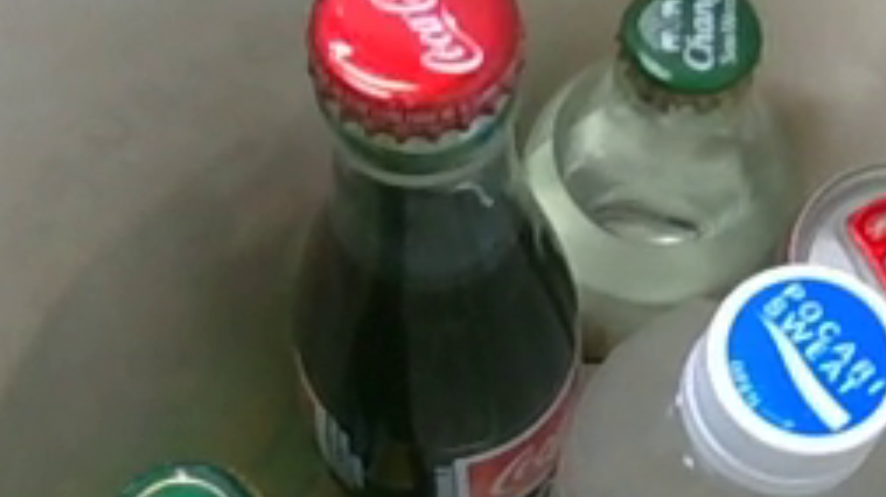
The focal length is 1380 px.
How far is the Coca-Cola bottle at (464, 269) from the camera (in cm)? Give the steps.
Physical size ≈ 4.5 cm
Edge pixels: (302, 269), (565, 269)
Size in pixels = 565 - 302 = 263 px
Depth = focal length * physical size / size in pixels = 1380 * 4.5 / 263 = 23.6 cm
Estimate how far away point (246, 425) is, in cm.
30.7
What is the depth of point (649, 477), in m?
0.238
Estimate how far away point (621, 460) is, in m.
0.245
